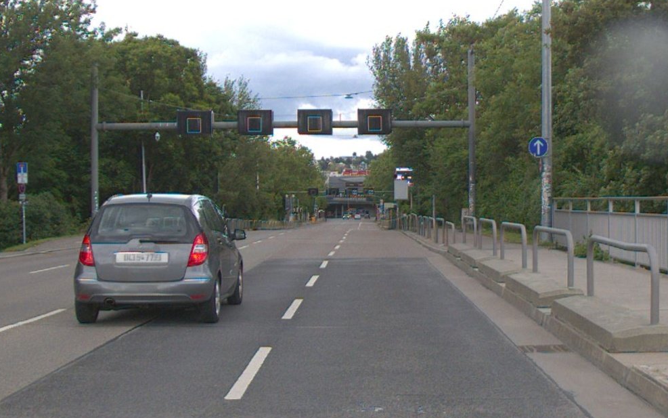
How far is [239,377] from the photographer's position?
946cm

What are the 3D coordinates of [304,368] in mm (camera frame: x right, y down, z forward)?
(-263, 1386, 10046)

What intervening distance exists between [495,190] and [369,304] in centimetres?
4215

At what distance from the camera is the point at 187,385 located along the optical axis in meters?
9.07

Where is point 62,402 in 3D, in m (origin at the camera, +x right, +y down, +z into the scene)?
(-2.05, 1.39, 8.41)

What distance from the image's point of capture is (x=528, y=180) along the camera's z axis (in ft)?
139

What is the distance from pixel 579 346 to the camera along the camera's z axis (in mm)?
11105

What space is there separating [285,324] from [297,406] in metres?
5.68

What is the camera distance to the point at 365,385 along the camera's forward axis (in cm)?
900

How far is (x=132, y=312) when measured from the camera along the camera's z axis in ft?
41.9

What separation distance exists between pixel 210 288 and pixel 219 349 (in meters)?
1.59

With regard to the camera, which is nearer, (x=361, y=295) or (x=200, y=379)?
(x=200, y=379)

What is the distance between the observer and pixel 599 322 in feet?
34.6

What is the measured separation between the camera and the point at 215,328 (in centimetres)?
1319

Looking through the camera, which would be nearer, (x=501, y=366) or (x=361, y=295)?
(x=501, y=366)

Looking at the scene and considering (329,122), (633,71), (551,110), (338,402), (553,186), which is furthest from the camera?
(329,122)

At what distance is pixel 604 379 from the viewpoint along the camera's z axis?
9.22 m

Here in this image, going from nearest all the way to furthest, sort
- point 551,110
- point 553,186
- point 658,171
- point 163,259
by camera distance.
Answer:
point 163,259 → point 658,171 → point 553,186 → point 551,110

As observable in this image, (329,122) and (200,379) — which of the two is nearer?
(200,379)

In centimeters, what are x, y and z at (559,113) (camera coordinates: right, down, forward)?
(780, -316, 3745)

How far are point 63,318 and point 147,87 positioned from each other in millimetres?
58317

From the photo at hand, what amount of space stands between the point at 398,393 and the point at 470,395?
0.59 m

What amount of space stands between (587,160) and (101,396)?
2794 centimetres
